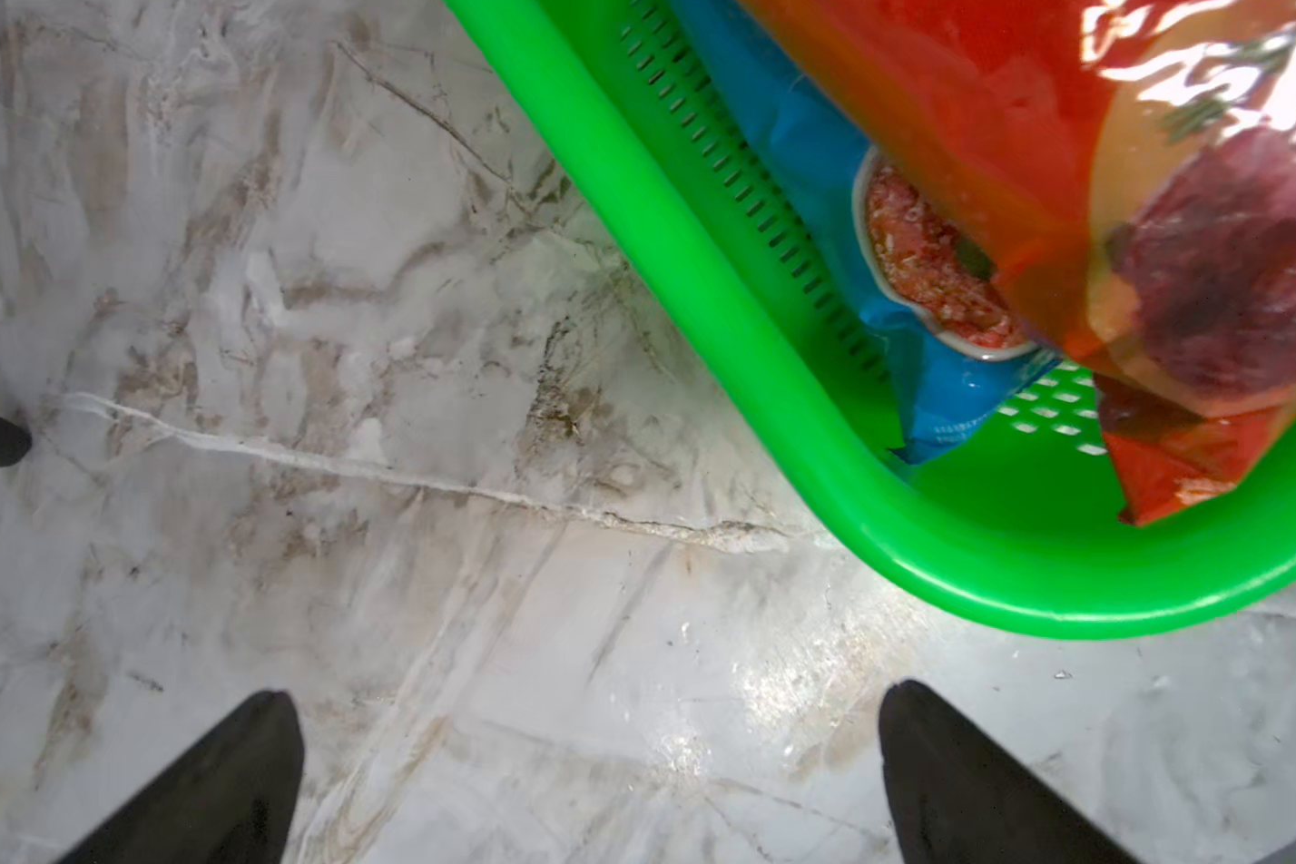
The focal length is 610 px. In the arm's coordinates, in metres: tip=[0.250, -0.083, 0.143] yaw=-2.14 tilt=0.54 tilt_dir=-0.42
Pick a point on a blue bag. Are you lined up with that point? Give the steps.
Blue bag: pixel (790, 132)
Spot straight below the gripper: (622, 535)
Offset right in the picture ≈ 0.049 m
Offset up in the picture ≈ 0.114 m
Picture right, in the arm's axes = (cos(yaw), sin(yaw)) = (cos(-2.14), sin(-2.14)) = (-0.539, -0.842)
Picture up, in the arm's axes = (-sin(yaw), cos(yaw)) = (0.842, -0.539)
Move = offset right × picture right + offset up × picture up = 0.049 × (-0.539, -0.842) + 0.114 × (0.842, -0.539) = (0.070, -0.103) m
Target = tip + move = (0.250, -0.083) + (0.070, -0.103) = (0.320, -0.186) m
Distance to move = √(0.070² + (-0.103)²) = 0.125 m
Lined up (within 0.02 m)? 0.125 ≥ 0.02, so no
